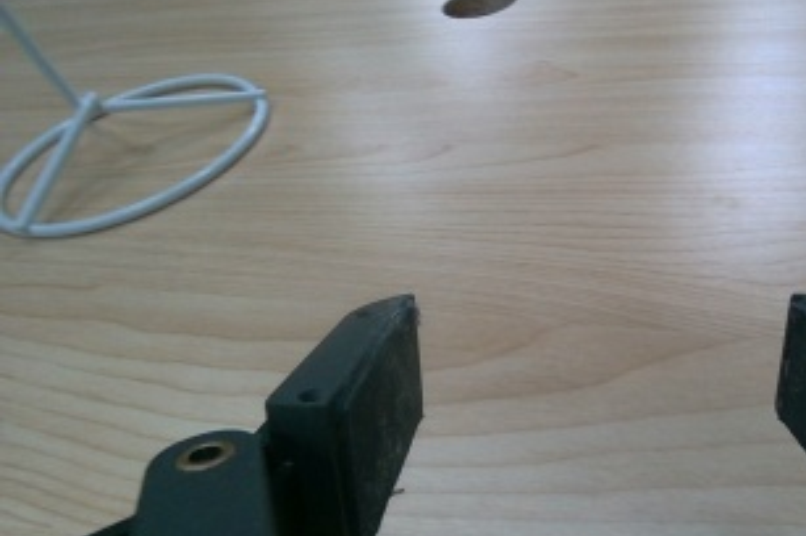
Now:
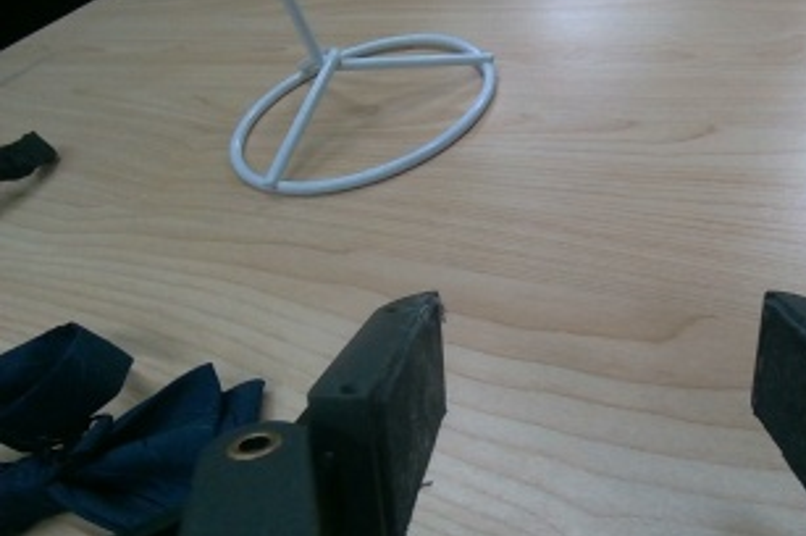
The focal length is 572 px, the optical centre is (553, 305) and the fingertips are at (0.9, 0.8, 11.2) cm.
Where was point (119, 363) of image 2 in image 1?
out of view
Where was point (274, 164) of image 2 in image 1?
[25, 208]
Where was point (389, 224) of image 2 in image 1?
[140, 258]
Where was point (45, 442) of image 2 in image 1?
out of view
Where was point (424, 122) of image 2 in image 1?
[194, 158]
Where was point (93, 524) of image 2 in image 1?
out of view
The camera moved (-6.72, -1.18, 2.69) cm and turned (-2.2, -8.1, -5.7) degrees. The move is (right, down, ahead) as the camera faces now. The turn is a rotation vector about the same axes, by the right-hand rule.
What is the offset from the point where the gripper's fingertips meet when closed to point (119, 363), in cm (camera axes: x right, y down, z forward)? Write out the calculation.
Match in image 1: out of view, so can't triangulate
Estimated depth ≈ 17.6 cm
Right of the camera = (x - centre x) × depth / focal length = (119 - 553) × 17.6 / 572 = -13.4 cm
Down from the camera = (y - centre y) × depth / focal length = (363 - 305) × 17.6 / 572 = 1.8 cm
Offset = (right, down, depth) - fingertips = (-13.4, 1.8, 17.6) - (0.9, 0.8, 11.2) = (-14.3, 1.0, 6.4) cm
Is that point where the fingertips would close? no
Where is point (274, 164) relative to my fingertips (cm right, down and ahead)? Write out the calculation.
Match in image 1: (25, 208)
Lens distortion: small
Corrected for the turn = (25, 208) rotated by (2.2, 8.1, 5.7) degrees = (166, 154)
Parallax in x = 166 - 274 = -108 px
Pixels from centre = 166 - 553 = -387 px
Depth = (focal length × move right - pixels from centre × move ahead) / parallax = (572 × (-6.72) - (-387) × 2.69) / (-108) = (-3843.84 - (-1041.03)) / (-108) = -2802.81 / (-108) = 26.0 cm
Right of the camera ≈ -12.8 cm
Down from the camera ≈ -6.5 cm
Offset = (right, down, depth) - fingertips = (-12.8, -6.5, 26.0) - (0.9, 0.8, 11.2) = (-13.7, -7.3, 14.8) cm
Is that point where the fingertips would close? no
